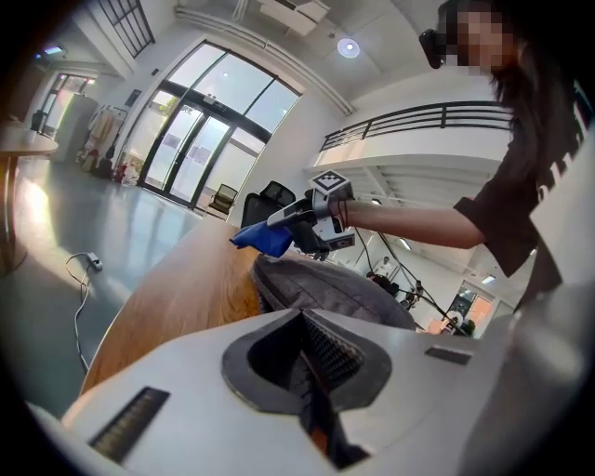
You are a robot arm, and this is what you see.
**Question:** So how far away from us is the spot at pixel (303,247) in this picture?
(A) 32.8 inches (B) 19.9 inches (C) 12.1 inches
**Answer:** (C)

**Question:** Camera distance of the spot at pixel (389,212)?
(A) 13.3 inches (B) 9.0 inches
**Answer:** (B)

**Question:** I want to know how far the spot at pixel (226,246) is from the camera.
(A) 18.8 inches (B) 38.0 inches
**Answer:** (A)

